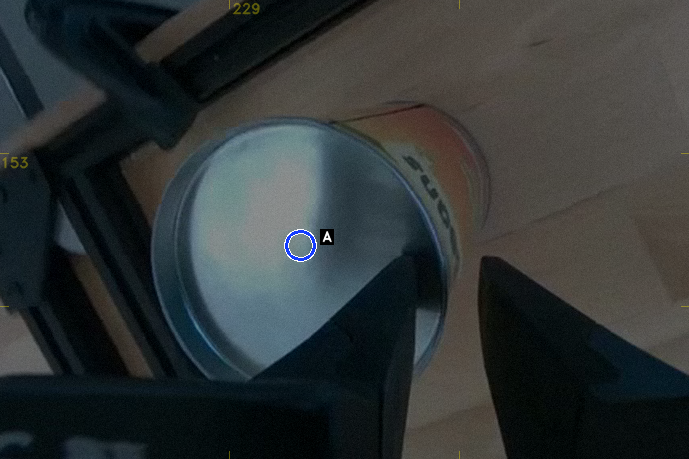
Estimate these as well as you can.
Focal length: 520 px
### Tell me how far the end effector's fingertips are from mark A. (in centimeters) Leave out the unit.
3.3

